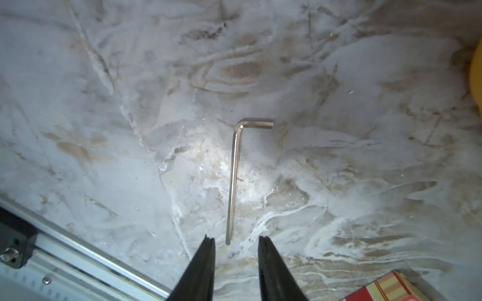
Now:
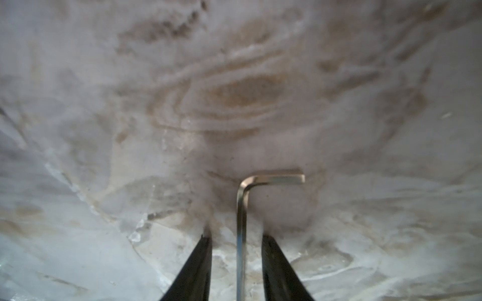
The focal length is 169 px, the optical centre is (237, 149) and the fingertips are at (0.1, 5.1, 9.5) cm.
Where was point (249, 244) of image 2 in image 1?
[239, 178]
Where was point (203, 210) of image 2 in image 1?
[211, 147]
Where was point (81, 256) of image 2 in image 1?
[122, 181]
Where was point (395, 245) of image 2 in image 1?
[336, 186]
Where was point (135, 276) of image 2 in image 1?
[155, 204]
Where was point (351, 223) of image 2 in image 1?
[305, 165]
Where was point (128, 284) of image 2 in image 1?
[148, 211]
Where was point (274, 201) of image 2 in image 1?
[256, 143]
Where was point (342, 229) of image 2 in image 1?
[300, 170]
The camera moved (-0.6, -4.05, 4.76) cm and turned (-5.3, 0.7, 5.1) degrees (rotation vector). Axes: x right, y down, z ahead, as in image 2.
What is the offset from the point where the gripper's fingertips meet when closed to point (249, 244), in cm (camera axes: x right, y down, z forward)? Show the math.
In image 1: (239, 178)
Lens distortion: small
With the camera's turn undone = (239, 178) rotated by (5.3, -0.7, -5.1) degrees = (239, 162)
Shift in y = 162 − 244 = -82 px
Pixels from centre = 162 − 149 = 13 px
Depth = (focal length × move down − pixels from centre × move ahead) ÷ shift = (169 × (-4.05) − 13 × 4.76) ÷ (-82) = (-684.45 − 61.88) ÷ (-82) = -746.33 ÷ (-82) = 9.1 cm
Right of the camera ≈ 0.7 cm
Down from the camera ≈ 4.8 cm
From the fingertips = (right, down, depth) − fingertips = (0.7, 4.8, 9.1) − (0.1, 5.1, 9.5) = (0.6, -0.3, -0.4) cm
Between the fingers? yes
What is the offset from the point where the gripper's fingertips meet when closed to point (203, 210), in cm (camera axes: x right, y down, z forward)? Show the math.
In image 1: (211, 147)
Lens distortion: small
With the camera's turn undone = (211, 147) rotated by (5.3, -0.7, -5.1) degrees = (208, 134)
Shift in y = 134 − 210 = -76 px
Pixels from centre = 134 − 149 = -15 px
Depth = (focal length × move down − pixels from centre × move ahead) ÷ shift = (169 × (-4.05) − (-15) × 4.76) ÷ (-76) = (-684.45 − (-71.4)) ÷ (-76) = -613.05 ÷ (-76) = 8.1 cm
Right of the camera ≈ -1.6 cm
Down from the camera ≈ 2.7 cm
From the fingertips = (right, down, depth) − fingertips = (-1.6, 2.7, 8.1) − (0.1, 5.1, 9.5) = (-1.7, -2.4, -1.4) cm
Between the fingers? no
